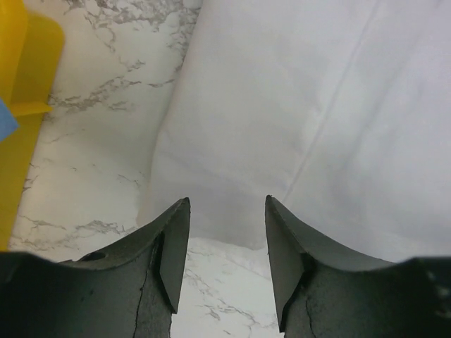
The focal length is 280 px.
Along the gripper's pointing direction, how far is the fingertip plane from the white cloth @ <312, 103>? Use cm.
Around 6.2 cm.

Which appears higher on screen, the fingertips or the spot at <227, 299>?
The fingertips.

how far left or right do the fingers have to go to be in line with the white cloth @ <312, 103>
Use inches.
Right: 2.1 in.

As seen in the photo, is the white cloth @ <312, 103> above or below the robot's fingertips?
Above.

